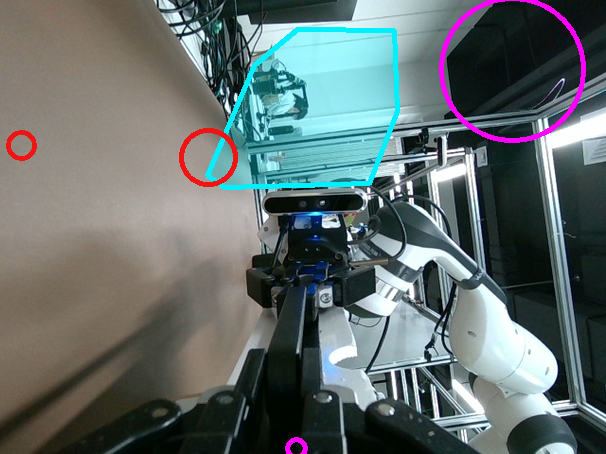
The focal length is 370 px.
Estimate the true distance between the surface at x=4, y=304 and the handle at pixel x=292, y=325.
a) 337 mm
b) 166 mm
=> b)
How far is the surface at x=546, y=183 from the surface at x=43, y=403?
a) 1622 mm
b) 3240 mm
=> a)
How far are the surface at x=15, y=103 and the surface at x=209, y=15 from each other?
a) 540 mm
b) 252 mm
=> a)
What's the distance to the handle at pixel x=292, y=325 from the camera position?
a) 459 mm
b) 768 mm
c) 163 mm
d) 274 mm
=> c)
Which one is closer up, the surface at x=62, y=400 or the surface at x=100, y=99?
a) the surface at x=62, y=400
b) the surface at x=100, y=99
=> a)
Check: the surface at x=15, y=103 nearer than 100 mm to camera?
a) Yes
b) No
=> b)
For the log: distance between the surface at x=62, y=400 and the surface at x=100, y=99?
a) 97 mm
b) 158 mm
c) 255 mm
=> c)
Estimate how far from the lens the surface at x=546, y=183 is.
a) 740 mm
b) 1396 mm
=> b)
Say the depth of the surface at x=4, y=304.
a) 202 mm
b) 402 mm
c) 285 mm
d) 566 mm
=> a)
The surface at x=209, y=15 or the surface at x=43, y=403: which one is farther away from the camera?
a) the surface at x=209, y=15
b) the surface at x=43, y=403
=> a)
